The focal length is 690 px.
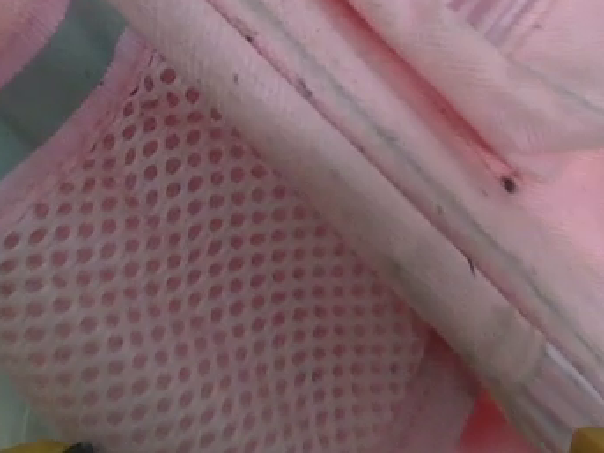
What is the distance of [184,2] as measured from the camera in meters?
0.087

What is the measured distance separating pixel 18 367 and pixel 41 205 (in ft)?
0.070

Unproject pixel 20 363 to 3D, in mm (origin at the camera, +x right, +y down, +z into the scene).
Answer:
(-37, 18, 90)

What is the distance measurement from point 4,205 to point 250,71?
0.036m

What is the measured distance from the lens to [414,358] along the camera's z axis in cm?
10.9

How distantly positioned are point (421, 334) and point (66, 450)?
0.179 ft

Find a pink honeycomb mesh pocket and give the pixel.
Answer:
(180, 358)

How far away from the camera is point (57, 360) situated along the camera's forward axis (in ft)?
0.298

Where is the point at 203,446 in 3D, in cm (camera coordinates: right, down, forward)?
(-1.4, 3.0, 9.6)

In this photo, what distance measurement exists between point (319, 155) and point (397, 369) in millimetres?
37

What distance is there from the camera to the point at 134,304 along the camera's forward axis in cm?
9.3

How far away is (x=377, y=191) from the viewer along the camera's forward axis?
96 mm

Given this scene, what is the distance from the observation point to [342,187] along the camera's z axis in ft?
0.314

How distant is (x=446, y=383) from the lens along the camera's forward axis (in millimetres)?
108

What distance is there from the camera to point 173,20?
8.8cm
